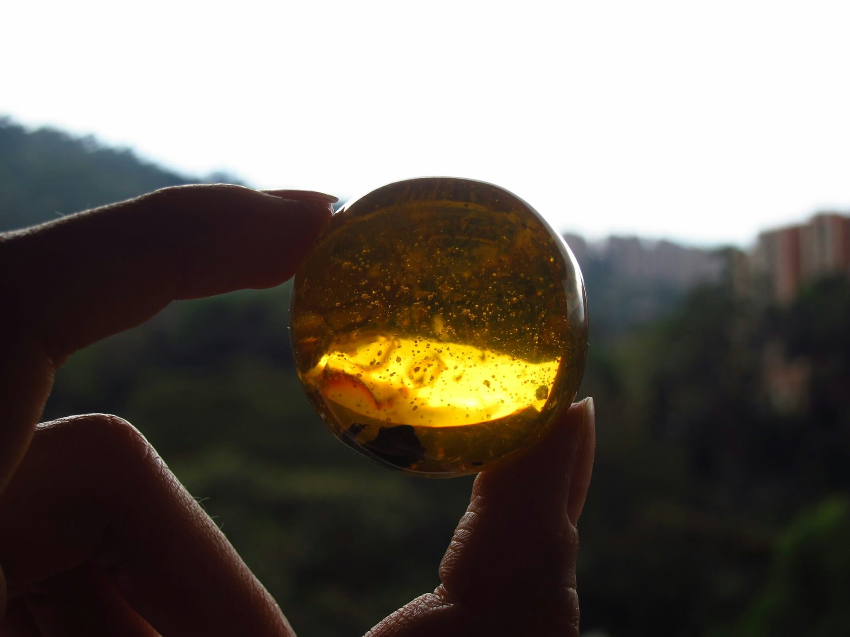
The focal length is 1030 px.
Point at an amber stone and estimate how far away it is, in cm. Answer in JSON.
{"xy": [438, 325], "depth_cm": 12.3}
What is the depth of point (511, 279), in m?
0.13
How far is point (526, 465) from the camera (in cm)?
13.2
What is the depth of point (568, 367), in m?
0.13
